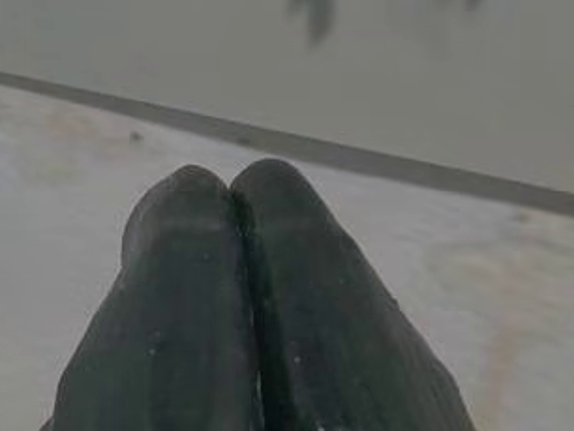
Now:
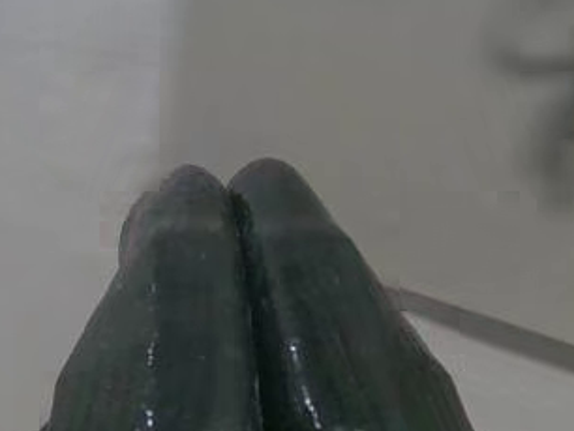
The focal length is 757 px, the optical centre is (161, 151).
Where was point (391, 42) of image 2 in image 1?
out of view
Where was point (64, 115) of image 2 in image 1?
out of view
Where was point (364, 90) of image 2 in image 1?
out of view
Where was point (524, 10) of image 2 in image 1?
out of view
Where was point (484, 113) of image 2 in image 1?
out of view
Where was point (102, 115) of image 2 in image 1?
out of view
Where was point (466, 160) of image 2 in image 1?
out of view
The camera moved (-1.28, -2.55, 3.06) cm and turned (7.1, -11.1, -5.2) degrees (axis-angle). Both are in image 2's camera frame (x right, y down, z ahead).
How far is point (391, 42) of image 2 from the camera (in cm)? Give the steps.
Same point in image 1: out of view, so can't triangulate
Depth by eye ~ 28.5 cm
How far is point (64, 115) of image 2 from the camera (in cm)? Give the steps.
Same point in image 1: out of view, so can't triangulate
Depth by eye ~ 39.6 cm
